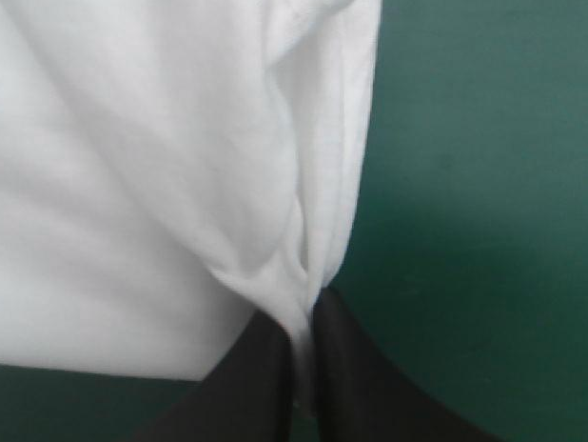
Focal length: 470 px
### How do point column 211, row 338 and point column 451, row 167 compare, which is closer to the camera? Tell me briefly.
Point column 451, row 167, it seems.

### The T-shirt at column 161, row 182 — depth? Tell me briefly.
It's 109 millimeters away.

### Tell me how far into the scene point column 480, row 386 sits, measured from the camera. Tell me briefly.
It's about 116 millimeters away.

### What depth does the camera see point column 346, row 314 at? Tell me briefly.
Depth: 102 millimeters.

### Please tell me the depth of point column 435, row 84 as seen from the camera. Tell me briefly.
About 93 millimeters.

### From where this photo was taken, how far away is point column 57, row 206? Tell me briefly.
The depth is 112 millimeters.

